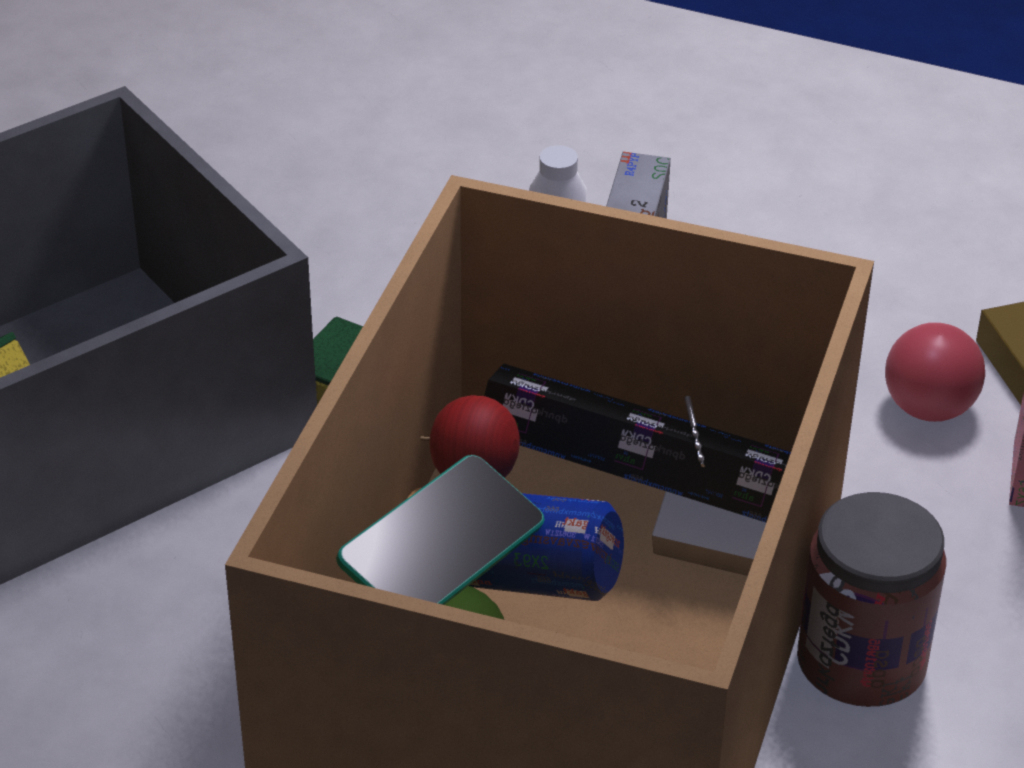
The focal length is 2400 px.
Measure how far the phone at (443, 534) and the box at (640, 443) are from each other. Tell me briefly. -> 0.20 metres
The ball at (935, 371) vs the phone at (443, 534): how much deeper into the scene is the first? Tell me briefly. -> Around 0.26 metres, I think.
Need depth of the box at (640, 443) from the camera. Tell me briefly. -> Roughly 1.65 metres.
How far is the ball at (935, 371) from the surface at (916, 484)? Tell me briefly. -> Looks like 0.08 metres.
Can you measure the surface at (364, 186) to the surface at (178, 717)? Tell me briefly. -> Roughly 0.60 metres.
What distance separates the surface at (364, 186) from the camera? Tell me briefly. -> Looks like 2.03 metres.
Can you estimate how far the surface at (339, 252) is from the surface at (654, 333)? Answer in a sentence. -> I get 0.37 metres.
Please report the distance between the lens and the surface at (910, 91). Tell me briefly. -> 2.15 metres.
